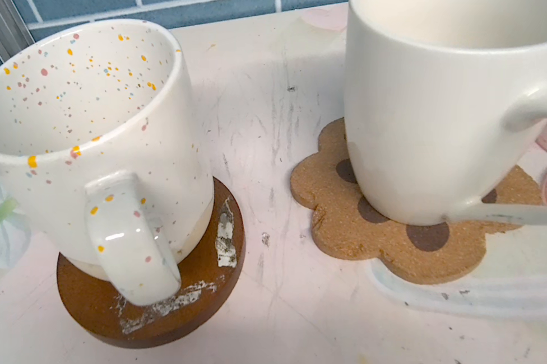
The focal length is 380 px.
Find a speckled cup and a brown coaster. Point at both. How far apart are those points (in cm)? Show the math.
Speckled cup: pixel (80, 124), depth ≈ 20.3 cm
Brown coaster: pixel (428, 255), depth ≈ 18.9 cm
Offset across the image ≈ 19.0 cm
Depth offset = 20.3 − 18.9 = 1.4 cm
Total distance = √(offset across the image² + depth offset²) = √(19.0² + 1.4²) = 19.1 cm
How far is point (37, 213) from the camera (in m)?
0.143
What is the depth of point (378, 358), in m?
0.164
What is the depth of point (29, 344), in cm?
19.7
